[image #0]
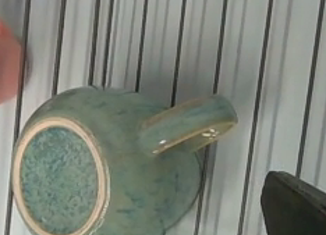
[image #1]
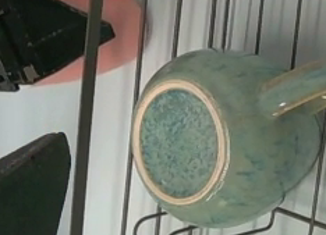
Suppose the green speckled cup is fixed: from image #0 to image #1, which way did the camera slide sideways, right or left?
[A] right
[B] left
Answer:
[B] left
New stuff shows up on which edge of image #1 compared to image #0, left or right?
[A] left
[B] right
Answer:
[A] left
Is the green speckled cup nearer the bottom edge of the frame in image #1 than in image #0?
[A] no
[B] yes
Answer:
[A] no
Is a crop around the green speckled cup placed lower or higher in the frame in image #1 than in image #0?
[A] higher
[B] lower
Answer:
[A] higher
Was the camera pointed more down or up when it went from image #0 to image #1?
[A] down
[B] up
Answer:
[A] down
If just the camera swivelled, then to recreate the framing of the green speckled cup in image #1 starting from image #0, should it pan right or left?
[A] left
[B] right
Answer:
[A] left
